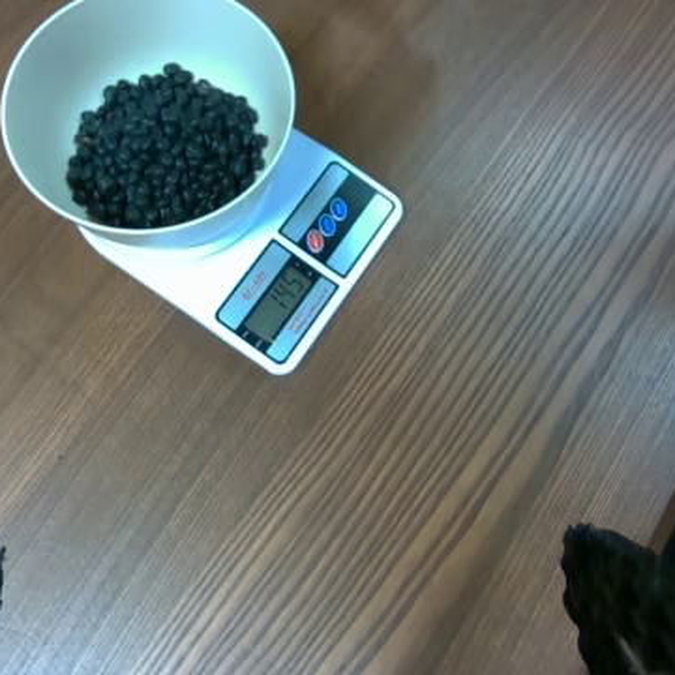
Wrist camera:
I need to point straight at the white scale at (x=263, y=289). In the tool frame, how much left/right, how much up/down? Left 2.3 centimeters and down 7.6 centimeters.
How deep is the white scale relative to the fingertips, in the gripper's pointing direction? 30.5 centimeters.
